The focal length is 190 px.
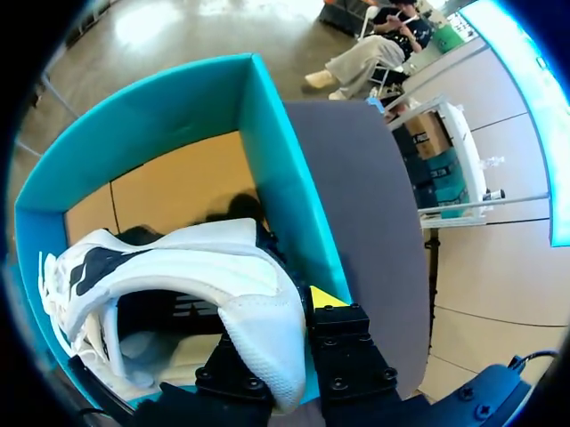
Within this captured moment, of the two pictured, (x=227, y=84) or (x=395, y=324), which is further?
(x=395, y=324)

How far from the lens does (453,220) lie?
0.889 metres

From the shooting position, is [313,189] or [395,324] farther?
[395,324]

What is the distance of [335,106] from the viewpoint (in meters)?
0.303

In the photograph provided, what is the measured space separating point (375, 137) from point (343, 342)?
367mm

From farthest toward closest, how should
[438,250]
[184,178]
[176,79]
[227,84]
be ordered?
[438,250], [184,178], [227,84], [176,79]

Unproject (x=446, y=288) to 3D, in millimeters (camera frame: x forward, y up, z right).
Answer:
(1290, -674, 1438)

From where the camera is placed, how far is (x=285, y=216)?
169 mm

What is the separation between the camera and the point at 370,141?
323 millimetres

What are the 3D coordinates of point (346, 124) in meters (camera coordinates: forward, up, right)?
(0.306, 0.175, 0.089)

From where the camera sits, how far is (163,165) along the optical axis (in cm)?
19.6

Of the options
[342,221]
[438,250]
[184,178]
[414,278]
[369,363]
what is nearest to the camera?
[369,363]

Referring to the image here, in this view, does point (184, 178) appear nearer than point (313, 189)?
No

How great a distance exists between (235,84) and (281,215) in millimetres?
138

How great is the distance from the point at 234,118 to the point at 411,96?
5.066 feet

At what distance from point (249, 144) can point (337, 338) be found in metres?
0.204

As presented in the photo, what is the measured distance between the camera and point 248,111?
164 millimetres

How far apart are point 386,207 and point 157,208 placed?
371mm

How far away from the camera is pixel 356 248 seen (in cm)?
29.3

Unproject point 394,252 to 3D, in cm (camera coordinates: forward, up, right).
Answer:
(32.4, -6.4, 18.8)

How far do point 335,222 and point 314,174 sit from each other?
0.260 ft

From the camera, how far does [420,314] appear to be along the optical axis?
35.6 cm

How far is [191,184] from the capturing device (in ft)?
0.689
